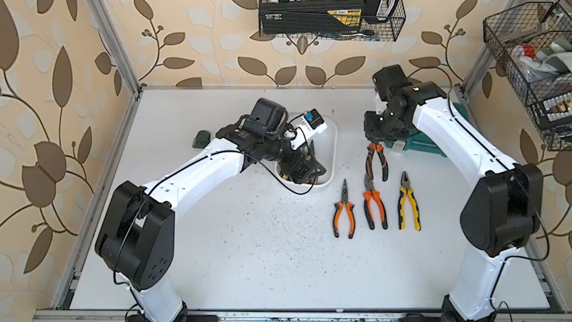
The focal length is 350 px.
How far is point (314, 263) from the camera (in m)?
0.859
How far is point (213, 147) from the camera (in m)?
0.594
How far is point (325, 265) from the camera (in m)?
0.857
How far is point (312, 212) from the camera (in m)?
0.943
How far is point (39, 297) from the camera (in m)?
0.814
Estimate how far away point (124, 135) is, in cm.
116.5
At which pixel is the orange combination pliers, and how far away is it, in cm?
(370, 192), 96.2 cm
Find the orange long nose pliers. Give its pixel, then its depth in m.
(339, 205), 0.937 m
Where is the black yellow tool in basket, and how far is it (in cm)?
(354, 8), 82.5 cm
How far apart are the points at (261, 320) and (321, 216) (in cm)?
29.0
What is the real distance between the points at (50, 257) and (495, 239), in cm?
93.4
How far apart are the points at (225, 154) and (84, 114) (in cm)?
60.6
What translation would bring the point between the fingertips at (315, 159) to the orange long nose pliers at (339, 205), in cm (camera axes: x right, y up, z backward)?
7.5, -13.5, -9.8
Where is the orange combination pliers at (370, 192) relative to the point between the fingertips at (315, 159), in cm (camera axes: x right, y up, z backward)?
16.4, -10.5, -12.2
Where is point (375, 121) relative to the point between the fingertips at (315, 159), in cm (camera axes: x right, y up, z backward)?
14.0, 9.0, 1.8
